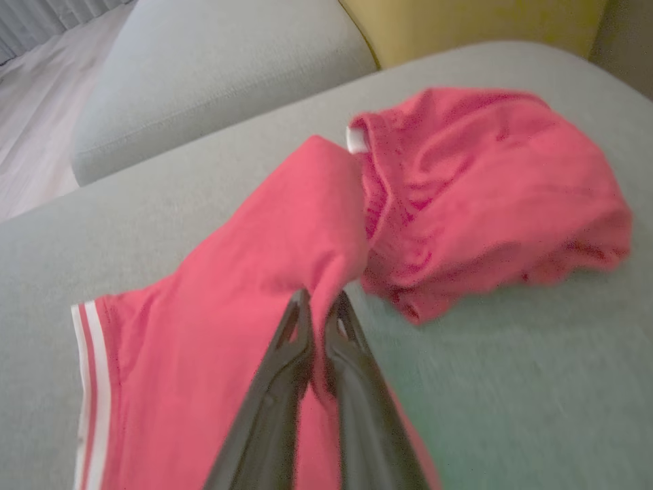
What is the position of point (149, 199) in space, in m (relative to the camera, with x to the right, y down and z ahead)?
(-0.174, -0.045, 0.328)

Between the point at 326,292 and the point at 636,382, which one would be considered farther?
the point at 636,382

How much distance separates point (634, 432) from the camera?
0.141m

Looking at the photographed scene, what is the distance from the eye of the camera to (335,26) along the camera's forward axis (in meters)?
0.572

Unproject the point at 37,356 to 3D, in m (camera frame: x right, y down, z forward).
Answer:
(-0.220, 0.085, 0.236)

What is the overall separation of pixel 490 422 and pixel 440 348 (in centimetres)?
4.2

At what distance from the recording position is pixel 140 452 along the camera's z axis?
0.151 meters

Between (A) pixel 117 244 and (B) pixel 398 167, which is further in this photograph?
(A) pixel 117 244

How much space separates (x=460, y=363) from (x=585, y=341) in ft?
0.207

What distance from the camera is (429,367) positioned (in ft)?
0.580

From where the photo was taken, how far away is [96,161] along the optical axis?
22.13 inches

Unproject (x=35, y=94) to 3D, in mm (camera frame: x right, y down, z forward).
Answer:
(-1858, -966, 2082)

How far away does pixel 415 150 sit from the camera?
0.736 feet

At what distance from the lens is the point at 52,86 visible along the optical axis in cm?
205.4

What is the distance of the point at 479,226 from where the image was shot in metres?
0.163

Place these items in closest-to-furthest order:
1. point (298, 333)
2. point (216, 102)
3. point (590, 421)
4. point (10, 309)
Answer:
point (298, 333), point (590, 421), point (10, 309), point (216, 102)

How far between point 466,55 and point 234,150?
278mm

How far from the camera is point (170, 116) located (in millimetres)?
543

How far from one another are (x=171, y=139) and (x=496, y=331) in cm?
55.3

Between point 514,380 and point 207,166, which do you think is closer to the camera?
point 514,380

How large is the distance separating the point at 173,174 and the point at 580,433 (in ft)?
1.238

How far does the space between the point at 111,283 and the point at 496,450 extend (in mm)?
285

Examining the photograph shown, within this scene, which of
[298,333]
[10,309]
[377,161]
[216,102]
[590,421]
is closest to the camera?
[298,333]
